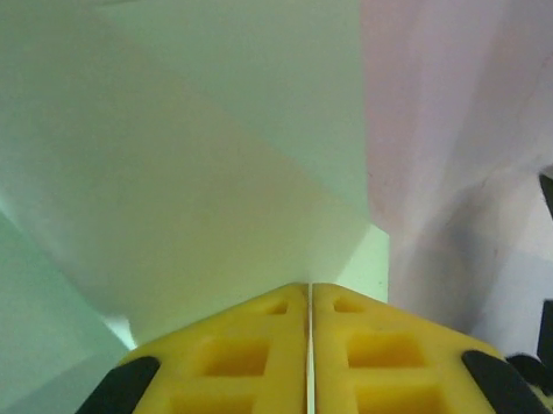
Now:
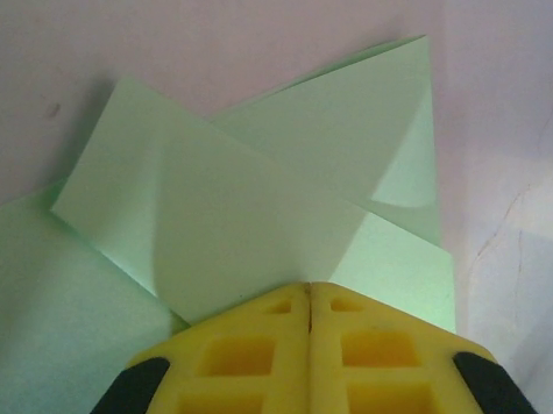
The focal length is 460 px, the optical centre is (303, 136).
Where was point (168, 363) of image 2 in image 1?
on the gripper
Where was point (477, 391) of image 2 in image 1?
on the gripper
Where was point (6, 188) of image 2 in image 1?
out of view
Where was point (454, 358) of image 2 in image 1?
on the gripper
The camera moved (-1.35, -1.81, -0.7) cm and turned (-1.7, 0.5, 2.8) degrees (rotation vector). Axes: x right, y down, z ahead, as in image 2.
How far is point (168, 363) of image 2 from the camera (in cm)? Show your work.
Same point in image 1: it moves with the camera, so can't triangulate
Estimated depth: about 6.2 cm
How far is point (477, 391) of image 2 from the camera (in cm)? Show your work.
Same point in image 1: it moves with the camera, so can't triangulate
Estimated depth: about 5.5 cm
